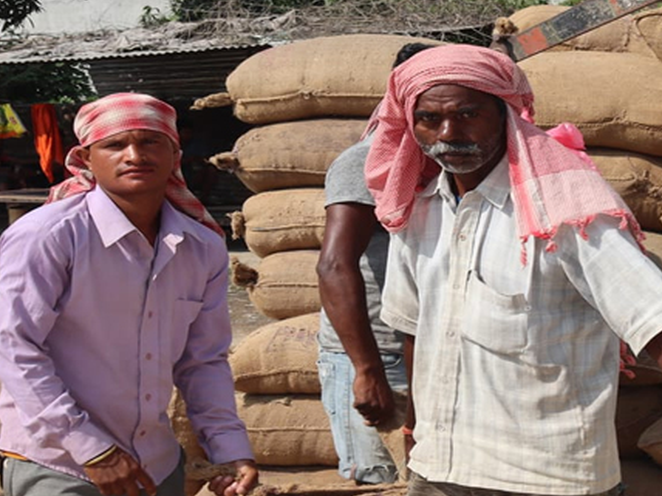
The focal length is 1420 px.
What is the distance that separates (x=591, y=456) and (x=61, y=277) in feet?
3.97

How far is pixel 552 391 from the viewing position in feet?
9.19

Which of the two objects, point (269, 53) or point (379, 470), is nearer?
point (379, 470)

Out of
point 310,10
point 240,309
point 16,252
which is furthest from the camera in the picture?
point 310,10

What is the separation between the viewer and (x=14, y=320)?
3.12m

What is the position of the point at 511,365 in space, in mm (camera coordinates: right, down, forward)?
(361, 236, 2828)

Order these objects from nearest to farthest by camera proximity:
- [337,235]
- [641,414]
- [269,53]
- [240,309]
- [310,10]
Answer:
[337,235]
[641,414]
[269,53]
[240,309]
[310,10]

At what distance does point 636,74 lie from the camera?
5129 mm

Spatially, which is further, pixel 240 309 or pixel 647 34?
pixel 240 309

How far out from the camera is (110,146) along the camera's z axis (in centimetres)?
326

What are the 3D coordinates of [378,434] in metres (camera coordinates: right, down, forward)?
(0.13, 0.52, 3.96)

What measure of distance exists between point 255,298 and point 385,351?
5.39 feet

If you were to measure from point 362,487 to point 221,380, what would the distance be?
1.41ft

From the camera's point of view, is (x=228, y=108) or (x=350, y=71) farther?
(x=228, y=108)

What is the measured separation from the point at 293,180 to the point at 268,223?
0.69 ft

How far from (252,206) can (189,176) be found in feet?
42.3

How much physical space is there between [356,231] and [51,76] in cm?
1847

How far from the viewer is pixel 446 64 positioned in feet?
9.30

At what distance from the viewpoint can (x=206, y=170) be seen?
18.3m

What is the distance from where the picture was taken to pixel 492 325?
2.84 metres

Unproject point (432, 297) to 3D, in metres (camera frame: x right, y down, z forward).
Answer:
(0.21, 0.10, 2.99)

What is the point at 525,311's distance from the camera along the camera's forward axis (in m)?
2.80

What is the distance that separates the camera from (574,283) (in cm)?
277
